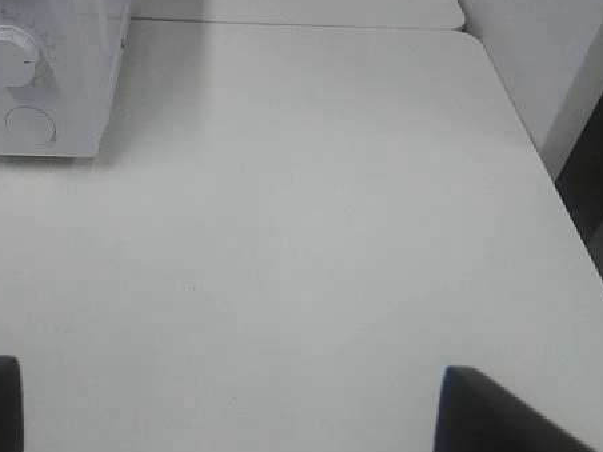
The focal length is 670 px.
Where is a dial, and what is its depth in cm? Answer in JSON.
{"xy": [7, 52], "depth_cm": 43.4}
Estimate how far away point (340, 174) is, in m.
0.54
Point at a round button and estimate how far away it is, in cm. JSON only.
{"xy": [31, 126], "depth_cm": 49.3}
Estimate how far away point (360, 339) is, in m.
0.42
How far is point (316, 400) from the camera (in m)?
0.39
